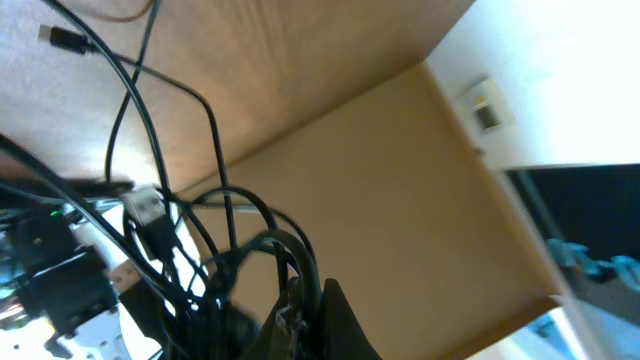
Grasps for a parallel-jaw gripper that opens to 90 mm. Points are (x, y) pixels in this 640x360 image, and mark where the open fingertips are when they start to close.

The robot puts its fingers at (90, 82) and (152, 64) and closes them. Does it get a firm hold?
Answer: Yes

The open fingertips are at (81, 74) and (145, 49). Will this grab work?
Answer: Yes

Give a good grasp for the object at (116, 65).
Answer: [[104, 78], [138, 67]]

